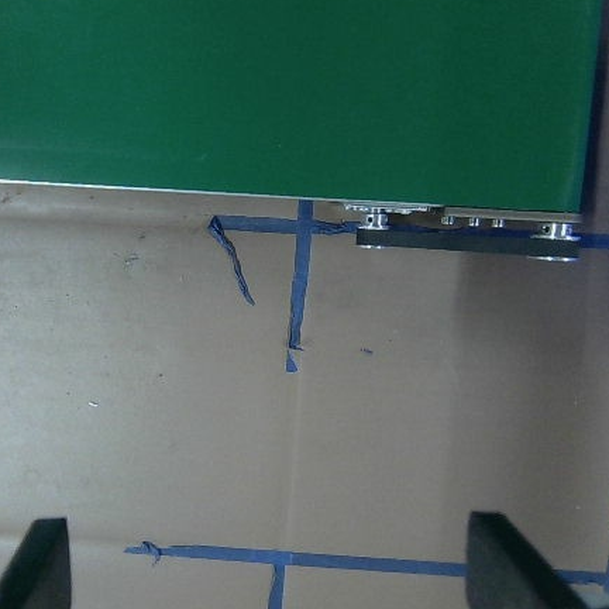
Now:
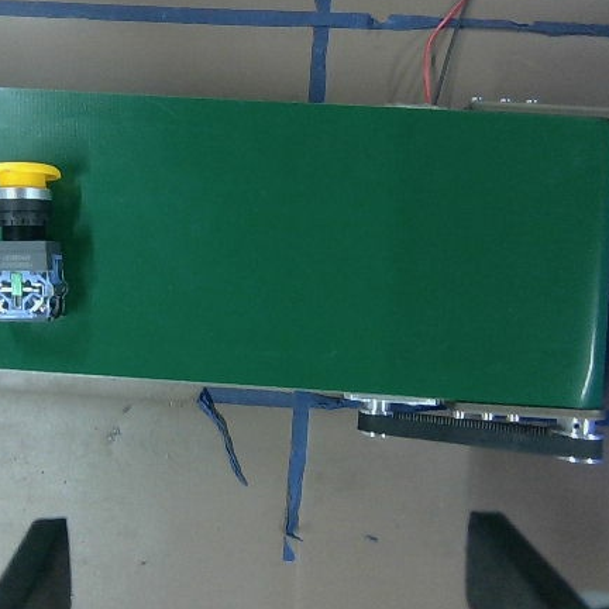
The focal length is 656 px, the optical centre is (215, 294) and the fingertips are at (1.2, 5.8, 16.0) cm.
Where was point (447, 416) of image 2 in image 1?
[438, 227]
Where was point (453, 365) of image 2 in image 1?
[442, 169]
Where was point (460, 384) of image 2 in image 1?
[449, 187]
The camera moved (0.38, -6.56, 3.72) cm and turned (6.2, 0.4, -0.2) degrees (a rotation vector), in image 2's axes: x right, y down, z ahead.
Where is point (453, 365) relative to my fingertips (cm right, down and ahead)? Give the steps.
Match in image 1: (442, 169)
Lens distortion: small
With the camera's turn undone = (442, 169) rotated by (-6.2, -0.4, 0.2) degrees = (434, 242)
Disparity in y = 242 - 365 = -123 px
Pixels from centre = 242 - 294 = -52 px
Depth = (focal length × move down - pixels from centre × move ahead) / disparity = (656 × (-6.56) - (-52) × 3.72) / (-123) = (-4303.36 - (-193.44)) / (-123) = -4109.92 / (-123) = 33.4 cm
Right of the camera = (x - centre x) × depth / focal length = (453 - 215) × 33.4 / 656 = 12.1 cm
Down from the camera = (y - centre y) × depth / focal length = (365 - 294) × 33.4 / 656 = 3.6 cm
From the fingertips = (right, down, depth) - fingertips = (12.1, 3.6, 33.4) - (1.2, 5.8, 16.0) = (10.9, -2.2, 17.4) cm
Would the fingertips close on that exact spot? no
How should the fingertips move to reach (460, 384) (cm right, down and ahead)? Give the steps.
Match in image 1: (449, 187)
Lens distortion: small
With the camera's turn undone = (449, 187) rotated by (-6.2, -0.4, 0.2) degrees = (441, 260)
Disparity in y = 260 - 384 = -124 px
Pixels from centre = 260 - 294 = -34 px
Depth = (focal length × move down - pixels from centre × move ahead) / disparity = (656 × (-6.56) - (-34) × 3.72) / (-124) = (-4303.36 - (-126.48)) / (-124) = -4176.88 / (-124) = 33.7 cm
Right of the camera = (x - centre x) × depth / focal length = (460 - 215) × 33.7 / 656 = 12.6 cm
Down from the camera = (y - centre y) × depth / focal length = (384 - 294) × 33.7 / 656 = 4.6 cm
From the fingertips = (right, down, depth) - fingertips = (12.6, 4.6, 33.7) - (1.2, 5.8, 16.0) = (11.4, -1.2, 17.7) cm
Would the fingertips close on that exact spot? no
